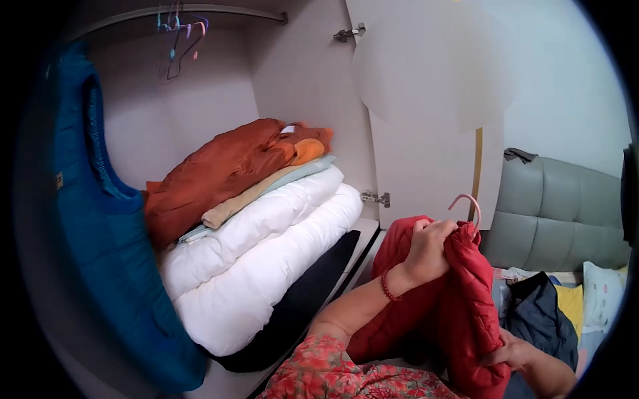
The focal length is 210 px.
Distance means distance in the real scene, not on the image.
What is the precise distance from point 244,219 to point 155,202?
0.231 meters

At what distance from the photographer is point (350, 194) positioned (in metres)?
0.752

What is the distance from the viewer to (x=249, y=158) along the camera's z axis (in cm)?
46.2

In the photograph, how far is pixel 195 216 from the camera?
15.50 inches

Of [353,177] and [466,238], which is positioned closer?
[466,238]

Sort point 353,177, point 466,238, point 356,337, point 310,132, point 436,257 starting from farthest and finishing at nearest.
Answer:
1. point 353,177
2. point 310,132
3. point 356,337
4. point 436,257
5. point 466,238

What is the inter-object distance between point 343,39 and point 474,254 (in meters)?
0.671

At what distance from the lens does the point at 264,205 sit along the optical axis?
484 millimetres

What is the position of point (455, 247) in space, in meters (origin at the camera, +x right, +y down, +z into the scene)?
(0.180, 0.073, 0.237)

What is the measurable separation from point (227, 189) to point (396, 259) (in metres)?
0.407

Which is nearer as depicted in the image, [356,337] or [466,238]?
[466,238]

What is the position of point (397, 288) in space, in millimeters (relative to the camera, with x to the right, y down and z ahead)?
(112, 146, 283)

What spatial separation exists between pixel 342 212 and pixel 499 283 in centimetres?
88.8

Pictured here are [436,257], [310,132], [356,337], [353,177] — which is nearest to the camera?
[436,257]

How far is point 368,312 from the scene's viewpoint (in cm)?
31.2

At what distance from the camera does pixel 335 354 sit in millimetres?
226

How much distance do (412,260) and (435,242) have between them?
0.047m

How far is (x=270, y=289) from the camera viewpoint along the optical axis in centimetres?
41.9

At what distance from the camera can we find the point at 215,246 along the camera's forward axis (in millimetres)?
387

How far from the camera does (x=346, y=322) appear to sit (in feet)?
1.030

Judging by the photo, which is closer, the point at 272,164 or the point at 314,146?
the point at 272,164

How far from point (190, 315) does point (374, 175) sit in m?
0.687

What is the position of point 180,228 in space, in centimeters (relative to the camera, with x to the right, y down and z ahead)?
(-32.6, 7.7, 37.3)
